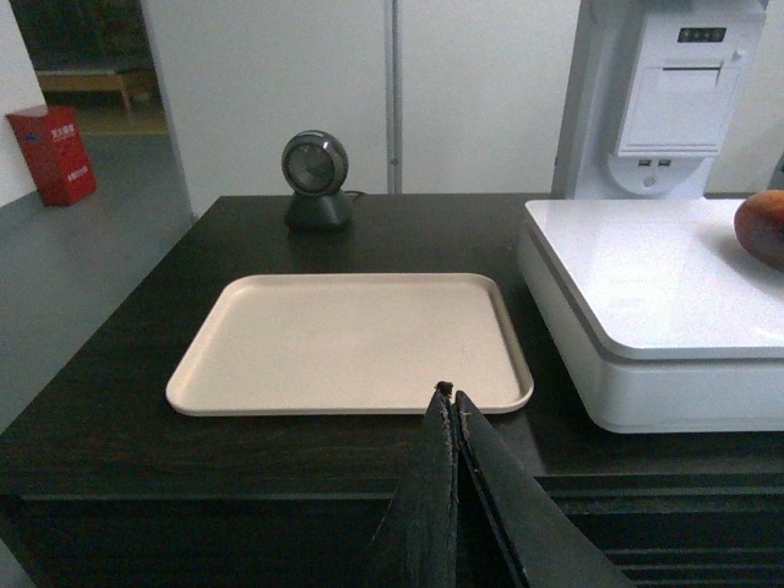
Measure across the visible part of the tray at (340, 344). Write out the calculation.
Actual size ≈ 30.5 cm
Edge pixels: (191, 346), (518, 342)
Apparent size = √((518 − 191)² + (346 − 342)²) = 327 px
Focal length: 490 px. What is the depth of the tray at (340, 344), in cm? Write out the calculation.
Distance from the camera = focal length × actual size ÷ apparent size = 490 × 30.5 ÷ 327 = 45.7 cm
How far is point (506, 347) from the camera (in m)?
0.46
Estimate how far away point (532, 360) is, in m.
0.45
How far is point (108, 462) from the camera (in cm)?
36.1
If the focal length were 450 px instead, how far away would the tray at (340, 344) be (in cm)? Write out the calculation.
Distance from the camera = focal length × actual size ÷ apparent size = 450 × 30.5 ÷ 327 = 42.0 cm
